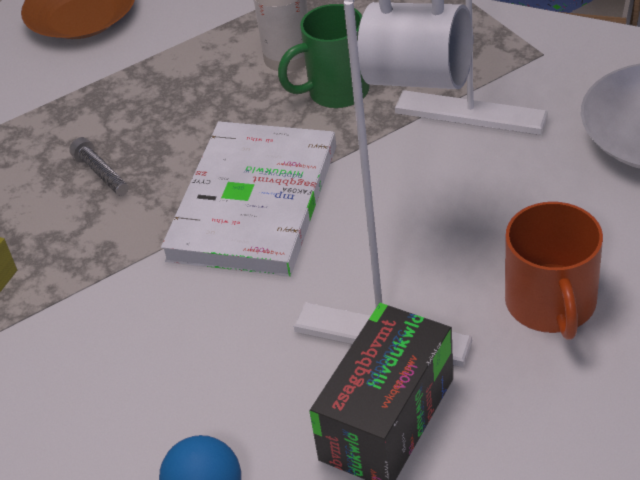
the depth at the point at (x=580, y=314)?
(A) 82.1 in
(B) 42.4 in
(B)
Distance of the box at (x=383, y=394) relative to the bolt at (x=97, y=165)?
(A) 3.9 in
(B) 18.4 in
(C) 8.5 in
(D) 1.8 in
(B)
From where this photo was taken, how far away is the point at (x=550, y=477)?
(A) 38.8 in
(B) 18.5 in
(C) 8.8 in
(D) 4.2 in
(A)
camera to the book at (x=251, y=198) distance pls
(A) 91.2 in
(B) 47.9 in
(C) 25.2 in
(B)
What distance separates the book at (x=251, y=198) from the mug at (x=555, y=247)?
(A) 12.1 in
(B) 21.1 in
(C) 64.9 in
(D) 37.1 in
(A)
